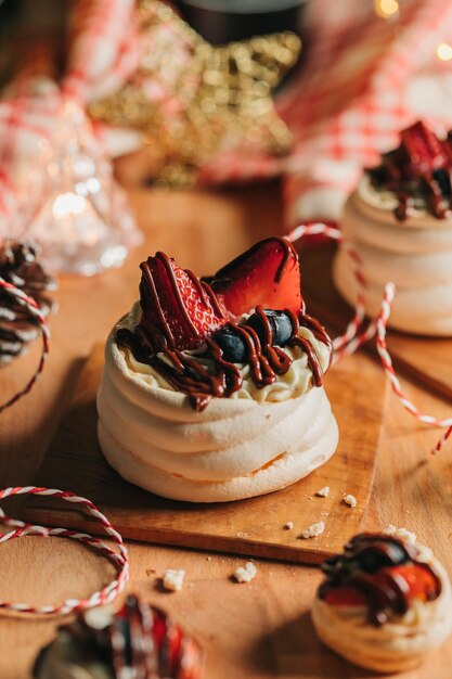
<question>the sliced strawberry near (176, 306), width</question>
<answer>1.0 in</answer>
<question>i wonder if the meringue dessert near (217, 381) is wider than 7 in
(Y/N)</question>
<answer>N</answer>
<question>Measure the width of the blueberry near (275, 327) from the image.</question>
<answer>0.6 in</answer>
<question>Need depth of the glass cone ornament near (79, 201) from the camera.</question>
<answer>24.2 in</answer>
